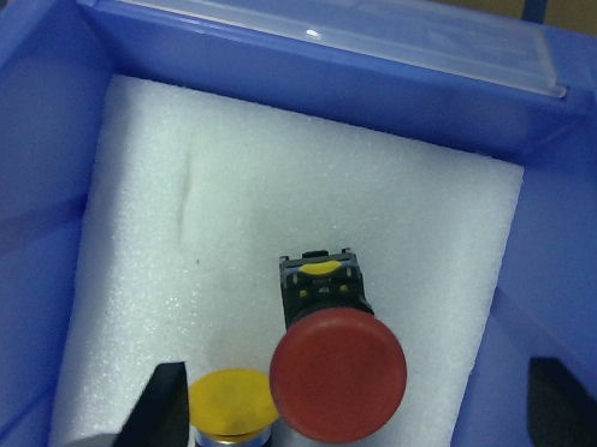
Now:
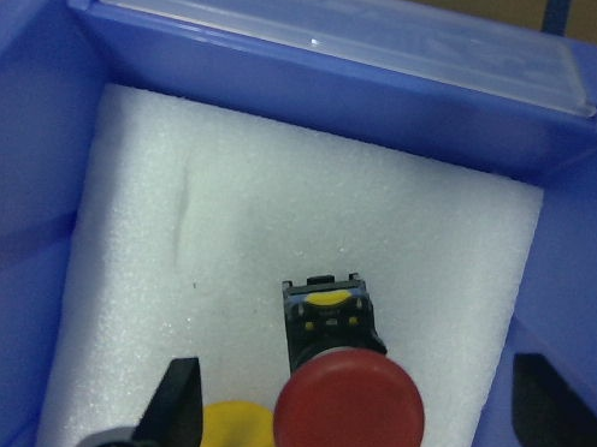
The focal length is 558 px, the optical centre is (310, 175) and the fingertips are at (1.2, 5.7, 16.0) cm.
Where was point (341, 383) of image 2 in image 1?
[329, 337]
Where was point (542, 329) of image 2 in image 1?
[521, 297]
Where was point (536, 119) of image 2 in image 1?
[512, 100]
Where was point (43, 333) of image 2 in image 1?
[58, 307]
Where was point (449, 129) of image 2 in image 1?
[434, 112]
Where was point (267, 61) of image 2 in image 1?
[265, 52]
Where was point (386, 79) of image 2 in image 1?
[377, 67]
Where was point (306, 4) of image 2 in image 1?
out of view
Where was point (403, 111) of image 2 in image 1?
[391, 96]
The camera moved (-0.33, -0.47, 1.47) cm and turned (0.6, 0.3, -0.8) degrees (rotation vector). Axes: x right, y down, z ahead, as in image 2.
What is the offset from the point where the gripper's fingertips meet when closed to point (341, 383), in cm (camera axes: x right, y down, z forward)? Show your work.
Match in image 1: (329, 337)
Lens distortion: small
Corrected for the turn = (329, 337) rotated by (-0.6, -0.3, 0.8) degrees = (324, 344)
Parallax in y = 344 - 383 = -39 px
Pixels from centre = 344 - 175 = 169 px
Depth = (focal length × move down - pixels from centre × move ahead) / parallax = (558 × (-0.47) - 169 × 1.47) / (-39) = (-262.26 - 248.43) / (-39) = -510.69 / (-39) = 13.1 cm
Right of the camera = (x - centre x) × depth / focal length = (341 - 310) × 13.1 / 558 = 0.7 cm
Down from the camera = (y - centre y) × depth / focal length = (383 - 175) × 13.1 / 558 = 4.9 cm
From the fingertips = (right, down, depth) - fingertips = (0.7, 4.9, 13.1) - (1.2, 5.7, 16.0) = (-0.5, -0.8, -2.9) cm
Between the fingers? maybe
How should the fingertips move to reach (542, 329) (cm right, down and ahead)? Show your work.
Match in image 1: (521, 297)
Lens distortion: small
Corrected for the turn = (521, 297) rotated by (-0.6, -0.3, 0.8) degrees = (516, 306)
Parallax in x = 516 - 542 = -26 px
Pixels from centre = 516 - 310 = 206 px
Depth = (focal length × move right - pixels from centre × move ahead) / parallax = (558 × (-0.33) - 206 × 1.47) / (-26) = (-184.14 - 302.82) / (-26) = -486.96 / (-26) = 18.7 cm
Right of the camera = (x - centre x) × depth / focal length = (542 - 310) × 18.7 / 558 = 7.8 cm
Down from the camera = (y - centre y) × depth / focal length = (329 - 175) × 18.7 / 558 = 5.2 cm
From the fingertips = (right, down, depth) - fingertips = (7.8, 5.2, 18.7) - (1.2, 5.7, 16.0) = (6.6, -0.5, 2.7) cm
Between the fingers? no
